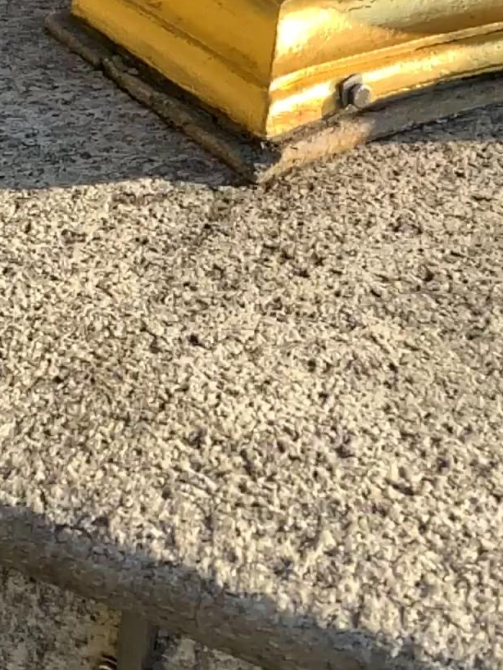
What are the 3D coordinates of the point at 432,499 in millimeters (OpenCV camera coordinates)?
(70, 64, 522)

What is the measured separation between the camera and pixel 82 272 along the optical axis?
0.62 m

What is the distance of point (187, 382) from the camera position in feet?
1.86

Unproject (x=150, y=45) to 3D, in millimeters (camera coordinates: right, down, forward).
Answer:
(-58, -168, 742)

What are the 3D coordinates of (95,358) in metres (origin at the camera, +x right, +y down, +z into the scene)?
(-0.07, 0.01, 0.58)

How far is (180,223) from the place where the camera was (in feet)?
2.15

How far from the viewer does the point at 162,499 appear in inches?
20.3

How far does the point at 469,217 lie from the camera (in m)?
0.68

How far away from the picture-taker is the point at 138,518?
0.51m

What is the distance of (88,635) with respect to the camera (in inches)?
28.8

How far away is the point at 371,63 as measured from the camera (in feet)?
2.40

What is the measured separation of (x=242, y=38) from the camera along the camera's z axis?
0.72m
